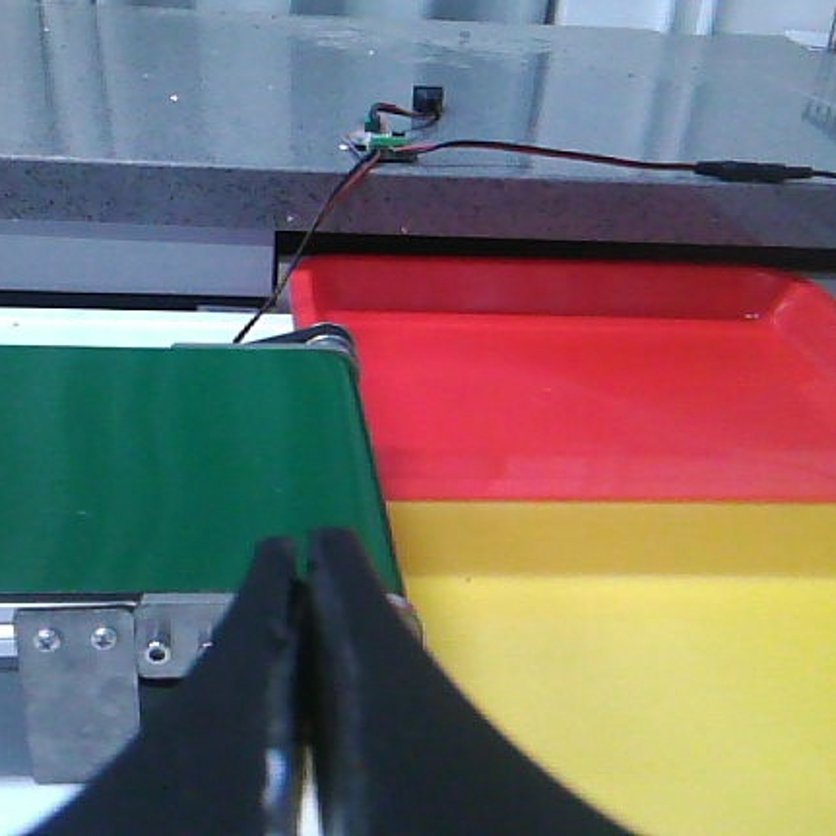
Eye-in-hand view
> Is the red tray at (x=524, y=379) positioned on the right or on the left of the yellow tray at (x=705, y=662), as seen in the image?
left
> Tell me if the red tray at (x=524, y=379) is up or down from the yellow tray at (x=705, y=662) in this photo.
up
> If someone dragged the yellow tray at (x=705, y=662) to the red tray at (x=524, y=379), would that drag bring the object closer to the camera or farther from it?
farther
